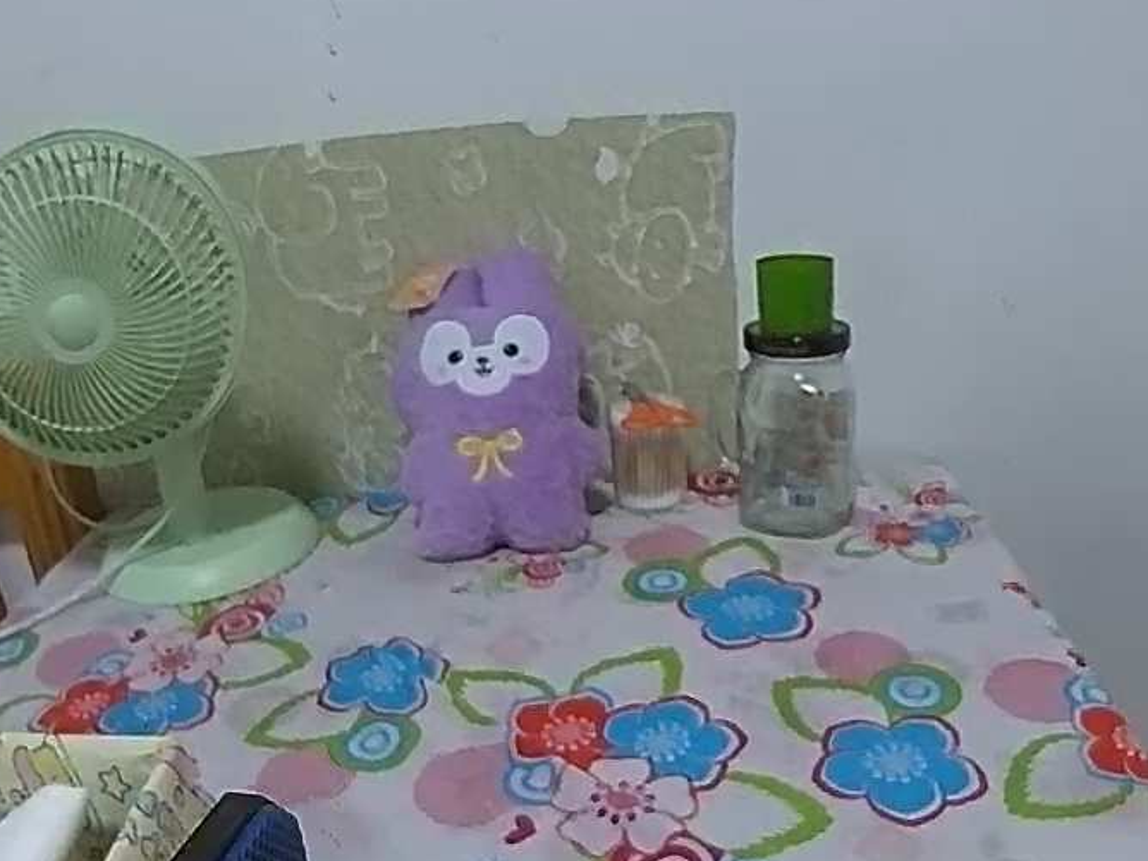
If the green desk fan stays put and the purple plush toy is nudged so they separate, which way is the purple plush toy nudged, left or right, as the camera sees it?
Right.
Which side of the purple plush toy, right or left as the camera sees it, would you poke so that it slides closer to the green lid?
Left.
If the green desk fan were slid sideways to the farther side edge of the photo, which edge would it reach, left or right?
Right.
Scanning the photo from top to bottom, which of the purple plush toy or the green desk fan would you reach first?
The green desk fan.
